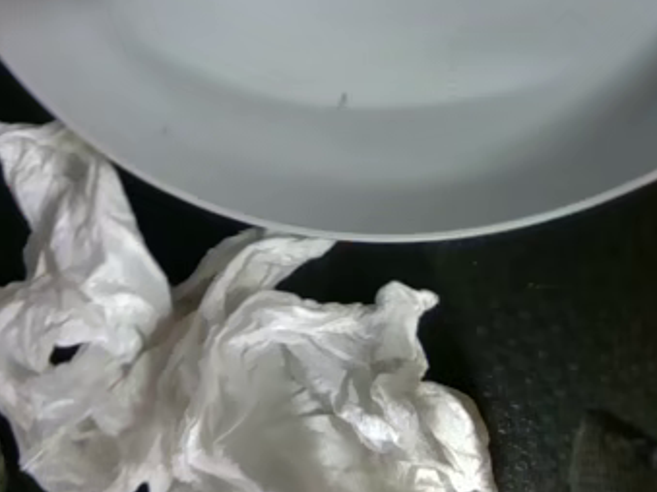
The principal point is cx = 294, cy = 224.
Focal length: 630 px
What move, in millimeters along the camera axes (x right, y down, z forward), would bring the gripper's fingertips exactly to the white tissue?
(-9, -1, 24)
